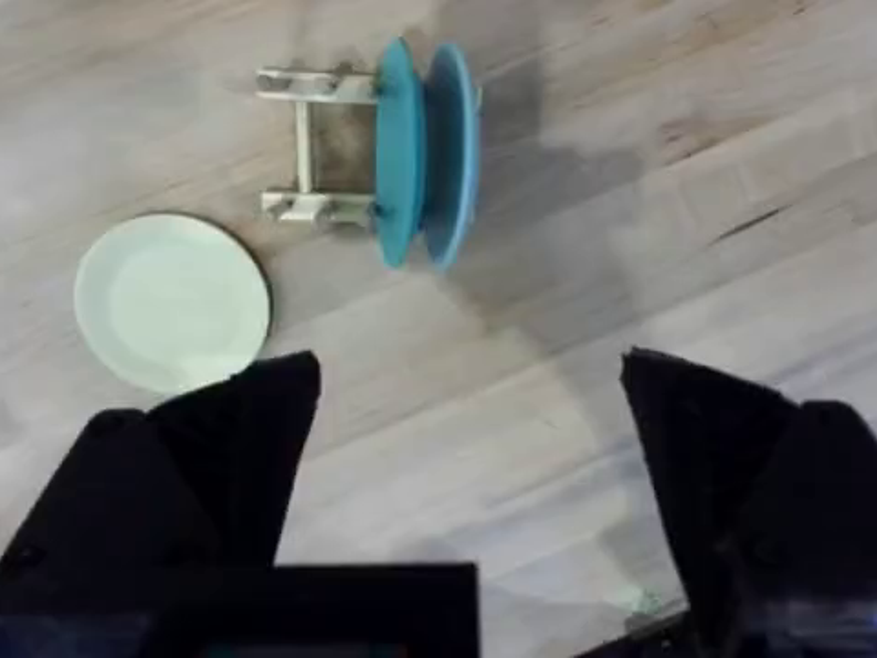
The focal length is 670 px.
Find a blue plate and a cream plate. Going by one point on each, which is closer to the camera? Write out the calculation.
Blue plate: pixel (402, 154), depth ≈ 32.1 cm
Cream plate: pixel (170, 282), depth ≈ 41.2 cm
Compare the depths: 32.1 < 41.2
Closer: blue plate
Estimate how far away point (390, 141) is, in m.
0.353
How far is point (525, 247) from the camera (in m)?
0.430
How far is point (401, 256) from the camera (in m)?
0.335
